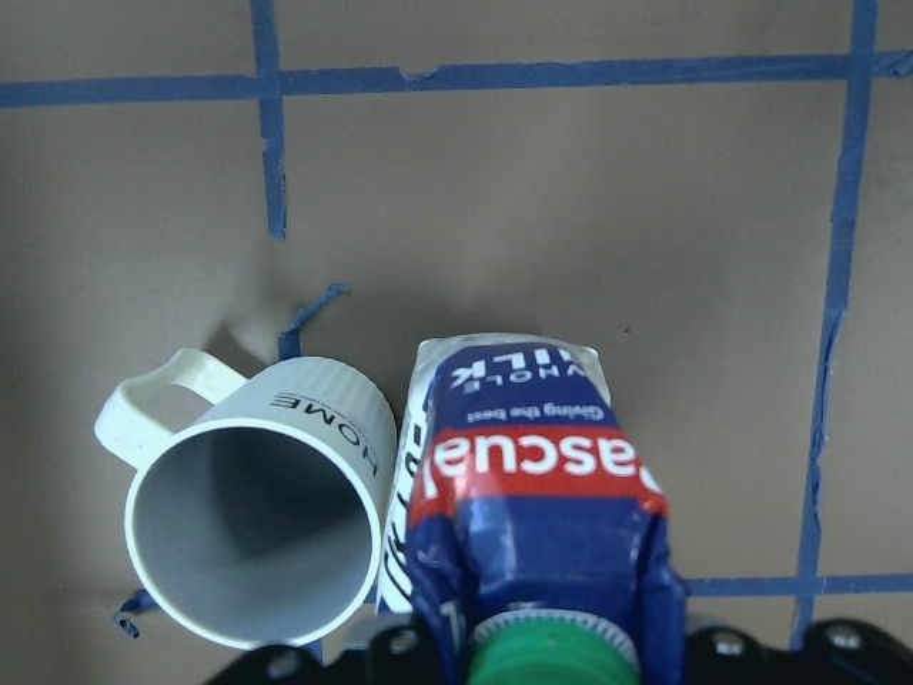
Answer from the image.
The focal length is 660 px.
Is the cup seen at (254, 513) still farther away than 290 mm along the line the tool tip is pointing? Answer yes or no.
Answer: No
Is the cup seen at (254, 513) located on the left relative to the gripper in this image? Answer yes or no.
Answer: Yes
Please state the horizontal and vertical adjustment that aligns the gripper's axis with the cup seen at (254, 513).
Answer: Left: 100 mm; down: 26 mm
